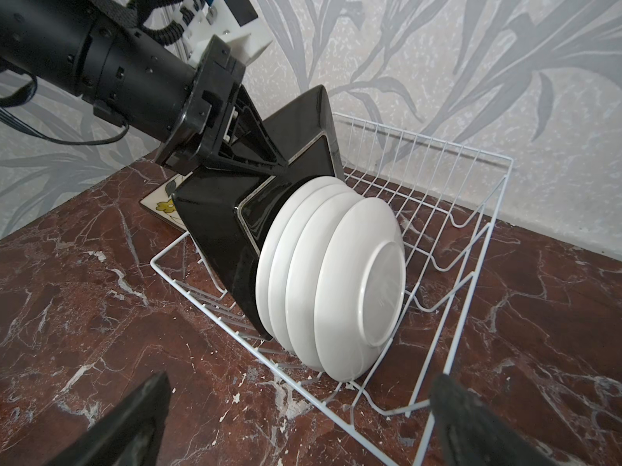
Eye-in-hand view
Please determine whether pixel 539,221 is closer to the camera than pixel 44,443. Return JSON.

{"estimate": false}

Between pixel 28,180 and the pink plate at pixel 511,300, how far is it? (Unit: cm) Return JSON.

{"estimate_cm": null}

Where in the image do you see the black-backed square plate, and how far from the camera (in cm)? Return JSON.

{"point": [215, 234], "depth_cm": 22.7}

